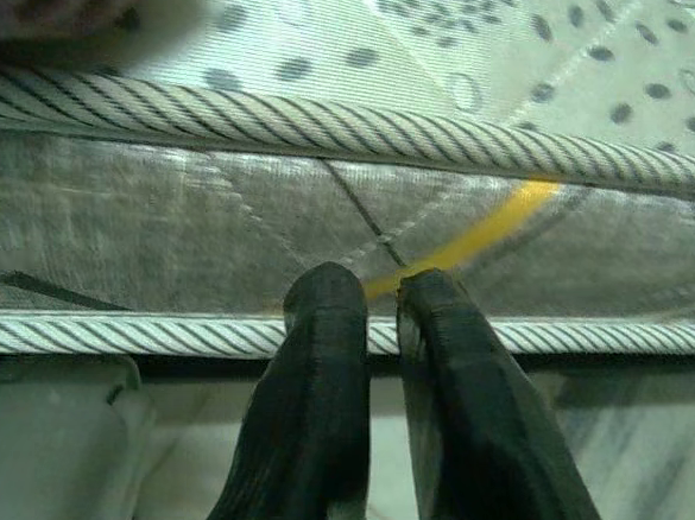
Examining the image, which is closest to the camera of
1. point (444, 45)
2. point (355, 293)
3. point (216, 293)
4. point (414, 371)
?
point (414, 371)

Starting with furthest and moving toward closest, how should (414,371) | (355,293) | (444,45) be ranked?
1. (444,45)
2. (355,293)
3. (414,371)

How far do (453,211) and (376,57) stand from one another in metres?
0.044

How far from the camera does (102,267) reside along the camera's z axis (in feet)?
0.443

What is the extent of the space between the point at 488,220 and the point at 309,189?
0.053 metres

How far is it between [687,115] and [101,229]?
0.565ft

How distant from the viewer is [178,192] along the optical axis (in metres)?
0.118

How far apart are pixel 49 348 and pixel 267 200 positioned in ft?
0.274

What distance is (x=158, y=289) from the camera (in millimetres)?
148

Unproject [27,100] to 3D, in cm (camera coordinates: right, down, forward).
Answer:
(-6.1, -3.1, 9.2)

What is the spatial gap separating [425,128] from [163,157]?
0.061 metres

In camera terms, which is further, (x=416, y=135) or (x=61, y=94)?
(x=416, y=135)

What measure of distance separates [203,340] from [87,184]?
0.067 meters

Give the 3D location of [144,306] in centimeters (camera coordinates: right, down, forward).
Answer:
(-6.4, 1.5, 15.2)

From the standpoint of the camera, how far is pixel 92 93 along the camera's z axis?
9.2 cm

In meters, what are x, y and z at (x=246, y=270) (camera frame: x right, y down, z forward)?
(-0.030, 0.003, 0.144)

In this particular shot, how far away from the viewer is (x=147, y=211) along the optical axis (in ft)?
0.396

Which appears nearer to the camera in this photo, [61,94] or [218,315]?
[61,94]

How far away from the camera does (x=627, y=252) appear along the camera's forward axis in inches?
6.07

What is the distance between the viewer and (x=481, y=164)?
0.127 metres

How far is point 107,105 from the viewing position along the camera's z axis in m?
0.093

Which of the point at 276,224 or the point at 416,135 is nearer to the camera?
the point at 416,135

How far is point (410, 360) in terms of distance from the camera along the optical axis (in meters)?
0.085
